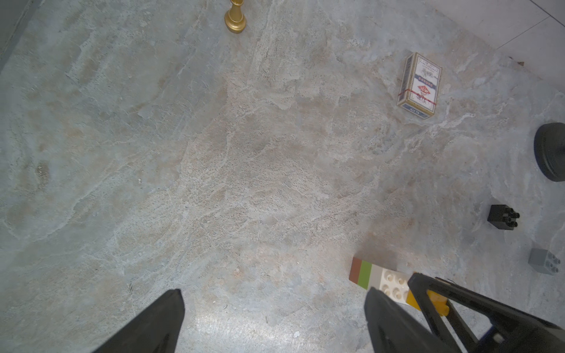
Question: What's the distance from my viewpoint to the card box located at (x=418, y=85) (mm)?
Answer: 315 millimetres

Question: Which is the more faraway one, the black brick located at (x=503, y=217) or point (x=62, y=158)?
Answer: the black brick located at (x=503, y=217)

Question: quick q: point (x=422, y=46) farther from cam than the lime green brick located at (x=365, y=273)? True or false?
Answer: true

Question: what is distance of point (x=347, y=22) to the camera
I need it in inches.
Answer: 12.4 inches

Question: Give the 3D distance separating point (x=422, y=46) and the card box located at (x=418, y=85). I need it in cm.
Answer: 9.3 centimetres

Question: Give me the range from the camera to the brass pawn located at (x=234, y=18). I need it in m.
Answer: 0.260 metres

